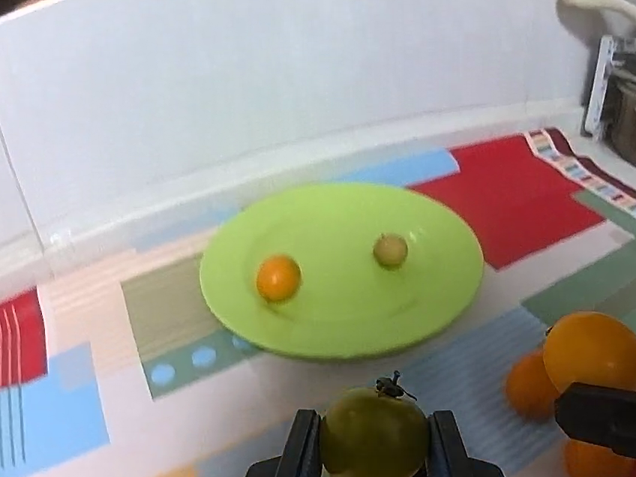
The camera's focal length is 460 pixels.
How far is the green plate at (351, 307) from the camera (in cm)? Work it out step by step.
Actual size: about 21.4 cm
Edges: (199, 271), (482, 271)
Size in pixels = 482 - 199 = 283 px
Distance = focal length * actual size / size in pixels = 460 * 21.4 / 283 = 34.8 cm
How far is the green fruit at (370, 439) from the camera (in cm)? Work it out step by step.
Actual size: about 2.7 cm
Edges: (325, 468), (419, 409)
Size in pixels = sqrt((419 - 325)^2 + (468 - 409)^2) = 111 px
Distance = focal length * actual size / size in pixels = 460 * 2.7 / 111 = 11.2 cm
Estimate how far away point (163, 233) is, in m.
0.373
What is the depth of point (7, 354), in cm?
28.3
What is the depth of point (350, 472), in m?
0.106
